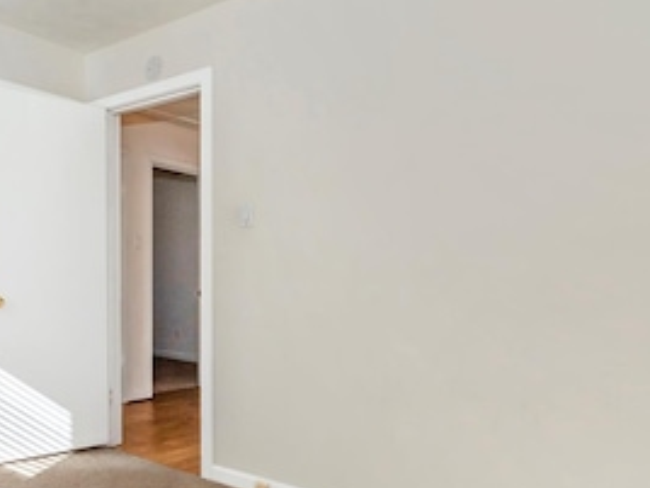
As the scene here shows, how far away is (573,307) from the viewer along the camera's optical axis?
8.59 ft

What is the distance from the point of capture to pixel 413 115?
9.72 ft

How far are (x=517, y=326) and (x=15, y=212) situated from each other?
105 inches

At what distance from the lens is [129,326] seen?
5.49 meters

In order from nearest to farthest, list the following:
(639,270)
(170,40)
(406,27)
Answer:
(639,270) → (406,27) → (170,40)

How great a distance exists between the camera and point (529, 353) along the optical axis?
2683mm

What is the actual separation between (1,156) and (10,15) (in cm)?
81

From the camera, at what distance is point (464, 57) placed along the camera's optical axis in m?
2.86

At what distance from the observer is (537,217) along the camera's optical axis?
2.69 metres

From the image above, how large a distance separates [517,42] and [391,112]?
1.75 feet

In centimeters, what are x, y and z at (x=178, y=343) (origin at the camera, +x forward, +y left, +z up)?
(794, 185, -123)

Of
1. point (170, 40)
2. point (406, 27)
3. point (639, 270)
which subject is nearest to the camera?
point (639, 270)

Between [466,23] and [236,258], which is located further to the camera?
[236,258]

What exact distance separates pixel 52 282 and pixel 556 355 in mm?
2674

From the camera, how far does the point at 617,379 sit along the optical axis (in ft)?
8.32

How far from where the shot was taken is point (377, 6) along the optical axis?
307 centimetres

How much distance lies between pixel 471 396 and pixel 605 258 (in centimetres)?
70

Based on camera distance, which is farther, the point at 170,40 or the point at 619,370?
the point at 170,40

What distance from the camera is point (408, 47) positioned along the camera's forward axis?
298cm

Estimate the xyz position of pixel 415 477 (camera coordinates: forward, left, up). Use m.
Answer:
(2.88, -0.34, -0.97)

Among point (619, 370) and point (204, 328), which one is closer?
point (619, 370)

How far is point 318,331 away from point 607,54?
1.54 meters

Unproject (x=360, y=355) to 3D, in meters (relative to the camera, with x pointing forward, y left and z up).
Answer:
(3.05, -0.12, -0.50)
